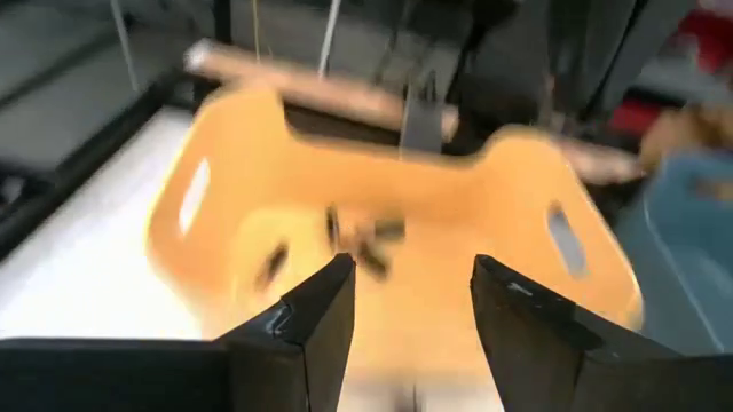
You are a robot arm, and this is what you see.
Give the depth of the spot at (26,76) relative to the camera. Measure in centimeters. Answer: 172.3 cm.
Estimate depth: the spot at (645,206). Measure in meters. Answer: 0.370 m.
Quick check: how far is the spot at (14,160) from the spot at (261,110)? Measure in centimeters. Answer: 20.5 cm.
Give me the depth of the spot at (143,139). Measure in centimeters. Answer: 38.8 cm.
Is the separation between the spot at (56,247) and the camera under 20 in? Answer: Yes.
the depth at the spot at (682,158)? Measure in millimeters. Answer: 351 mm.
